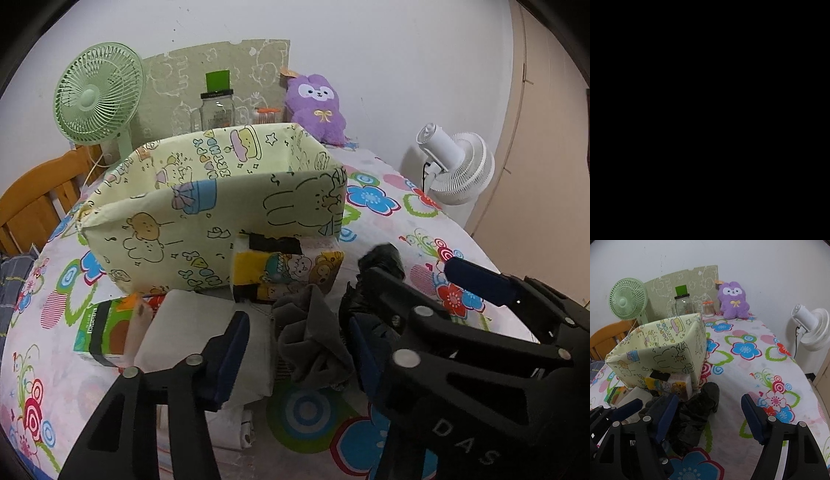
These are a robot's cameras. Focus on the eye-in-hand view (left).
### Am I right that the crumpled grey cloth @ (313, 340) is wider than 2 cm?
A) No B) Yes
B

